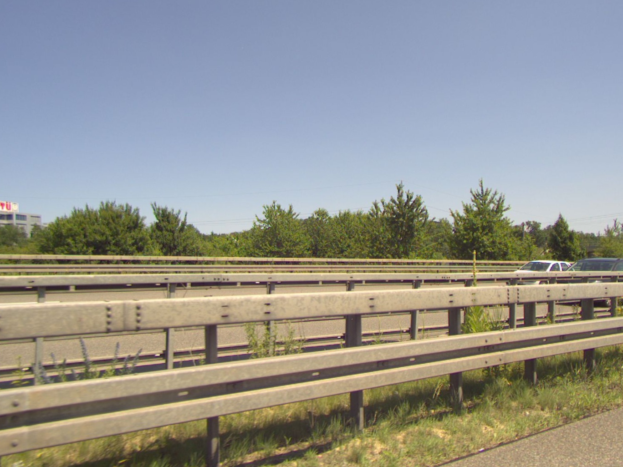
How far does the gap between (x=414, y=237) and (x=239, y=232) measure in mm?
22502

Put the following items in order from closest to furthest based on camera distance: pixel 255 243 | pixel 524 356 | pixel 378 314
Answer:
pixel 378 314
pixel 524 356
pixel 255 243

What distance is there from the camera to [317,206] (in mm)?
52363

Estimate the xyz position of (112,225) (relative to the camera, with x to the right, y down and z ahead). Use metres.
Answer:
(-18.00, -0.73, 40.11)

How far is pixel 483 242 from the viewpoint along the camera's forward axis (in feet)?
127

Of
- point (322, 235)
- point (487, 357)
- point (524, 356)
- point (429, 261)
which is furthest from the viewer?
point (322, 235)

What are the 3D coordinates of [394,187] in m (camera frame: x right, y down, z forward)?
(6.09, -3.28, 33.53)

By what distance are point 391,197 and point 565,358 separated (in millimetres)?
28732

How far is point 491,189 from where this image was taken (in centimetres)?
4051

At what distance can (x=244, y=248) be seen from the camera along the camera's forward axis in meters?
48.6

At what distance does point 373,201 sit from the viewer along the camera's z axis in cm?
3420

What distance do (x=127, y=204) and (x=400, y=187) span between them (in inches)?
1002

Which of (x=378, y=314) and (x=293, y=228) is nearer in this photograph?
(x=378, y=314)

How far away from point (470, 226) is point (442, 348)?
37.6 m

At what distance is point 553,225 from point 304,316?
5116 centimetres

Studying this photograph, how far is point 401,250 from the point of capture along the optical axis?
111ft

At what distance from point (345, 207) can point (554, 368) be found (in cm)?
4706

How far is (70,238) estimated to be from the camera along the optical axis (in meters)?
36.4

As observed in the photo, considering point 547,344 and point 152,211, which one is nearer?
point 547,344

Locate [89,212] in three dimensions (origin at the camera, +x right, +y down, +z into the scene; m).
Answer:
(-19.69, -1.77, 39.33)

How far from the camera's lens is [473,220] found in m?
38.2

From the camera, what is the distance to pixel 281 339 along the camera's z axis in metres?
5.04

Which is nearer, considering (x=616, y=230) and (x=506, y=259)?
(x=506, y=259)
